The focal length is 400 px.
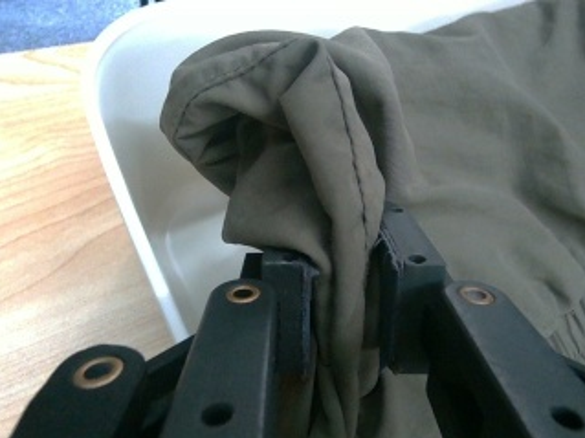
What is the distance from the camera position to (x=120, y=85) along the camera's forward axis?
0.118 metres

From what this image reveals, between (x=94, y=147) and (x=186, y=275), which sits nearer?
(x=186, y=275)

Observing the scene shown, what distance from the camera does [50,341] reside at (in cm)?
15.5

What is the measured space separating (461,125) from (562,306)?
8.7 cm

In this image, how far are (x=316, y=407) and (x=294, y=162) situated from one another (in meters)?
0.054

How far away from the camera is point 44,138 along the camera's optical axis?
0.199m

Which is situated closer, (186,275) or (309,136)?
(309,136)

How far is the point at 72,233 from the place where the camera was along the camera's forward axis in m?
0.178

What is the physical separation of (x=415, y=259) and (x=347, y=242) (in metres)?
0.014

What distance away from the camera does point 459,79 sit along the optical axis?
0.175 m

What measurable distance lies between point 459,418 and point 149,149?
0.412 ft

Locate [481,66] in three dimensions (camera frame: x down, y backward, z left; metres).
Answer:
(-0.069, -0.178, -0.086)

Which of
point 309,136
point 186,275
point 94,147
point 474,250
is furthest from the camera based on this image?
point 94,147

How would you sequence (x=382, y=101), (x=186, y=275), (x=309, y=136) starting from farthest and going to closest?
(x=186, y=275)
(x=382, y=101)
(x=309, y=136)

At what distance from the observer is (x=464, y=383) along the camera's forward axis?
6.3 cm

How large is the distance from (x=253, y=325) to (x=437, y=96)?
146 millimetres

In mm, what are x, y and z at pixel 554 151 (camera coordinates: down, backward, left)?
(-30, -174, -117)

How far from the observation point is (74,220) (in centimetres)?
18.1

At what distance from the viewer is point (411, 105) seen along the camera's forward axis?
0.550ft

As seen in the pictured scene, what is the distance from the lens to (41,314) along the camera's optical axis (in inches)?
6.25

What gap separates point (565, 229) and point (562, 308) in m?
0.036

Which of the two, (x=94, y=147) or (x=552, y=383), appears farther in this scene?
(x=94, y=147)

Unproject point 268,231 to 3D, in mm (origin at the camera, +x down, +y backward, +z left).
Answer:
(3, -85, 5)
